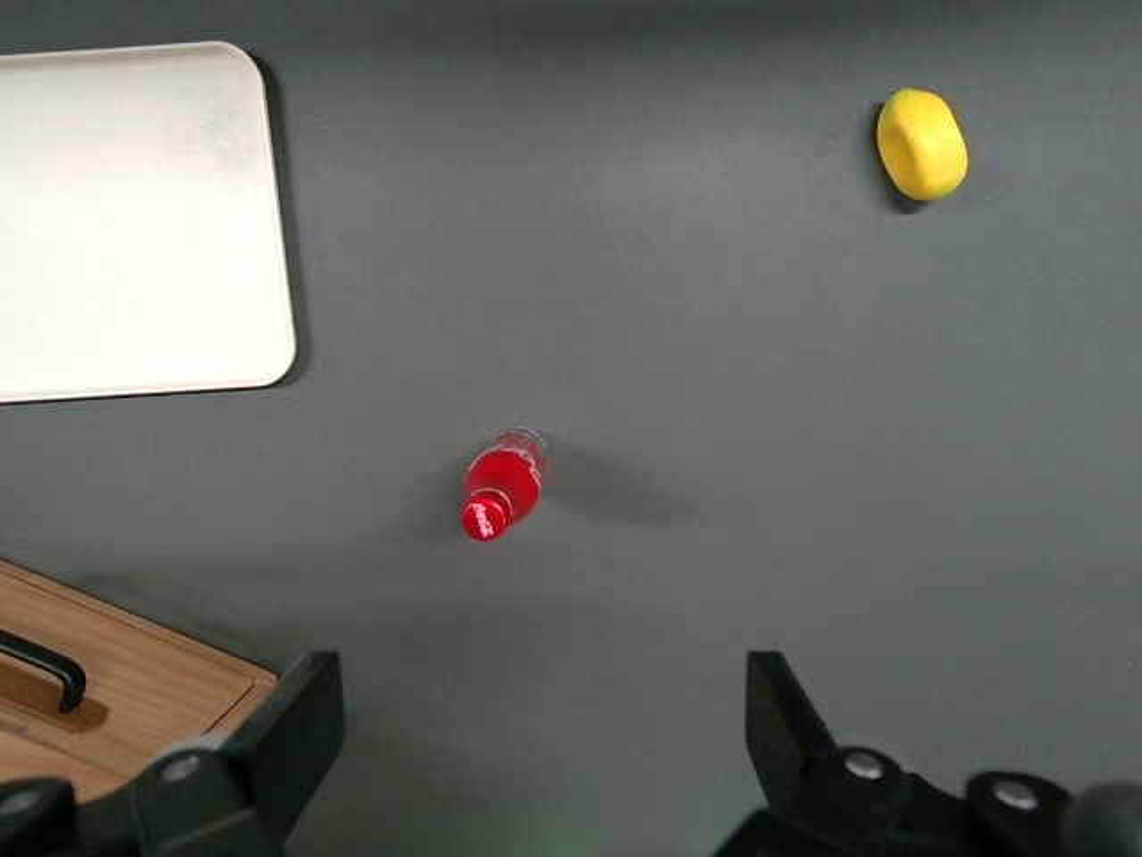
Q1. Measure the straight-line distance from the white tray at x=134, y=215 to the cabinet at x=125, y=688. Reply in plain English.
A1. Straight line: 378 millimetres.

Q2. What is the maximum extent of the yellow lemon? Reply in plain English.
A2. Maybe 85 millimetres.

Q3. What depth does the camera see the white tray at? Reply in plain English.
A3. Looks like 553 millimetres.

